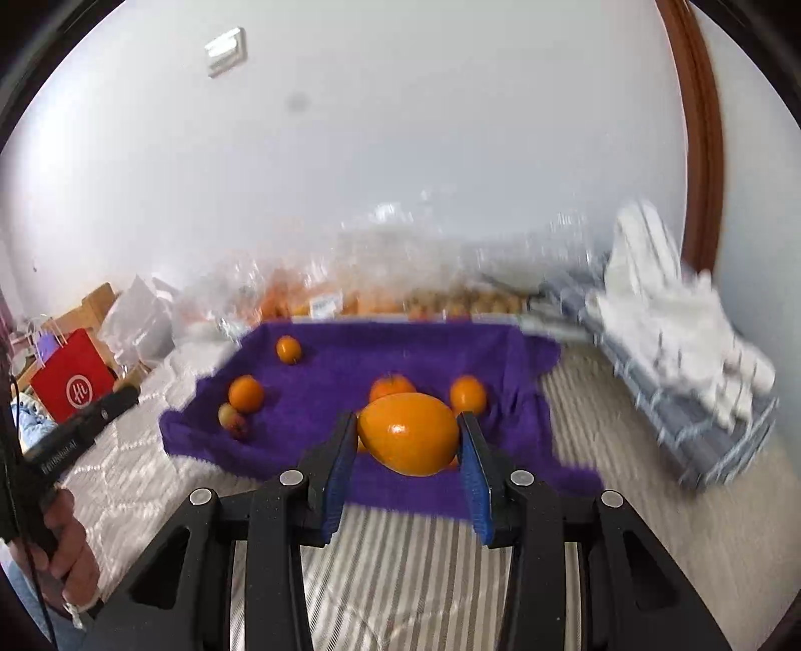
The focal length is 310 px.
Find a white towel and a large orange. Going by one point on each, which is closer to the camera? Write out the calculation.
White towel: pixel (671, 324), depth: about 20.8 cm
Large orange: pixel (410, 432), depth: about 10.0 cm
Compare the depths: 10.0 < 20.8
Closer: large orange
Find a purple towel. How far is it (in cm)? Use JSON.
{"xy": [343, 360], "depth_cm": 35.6}
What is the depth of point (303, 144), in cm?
40.0
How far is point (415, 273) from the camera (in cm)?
41.7
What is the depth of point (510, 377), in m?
0.260
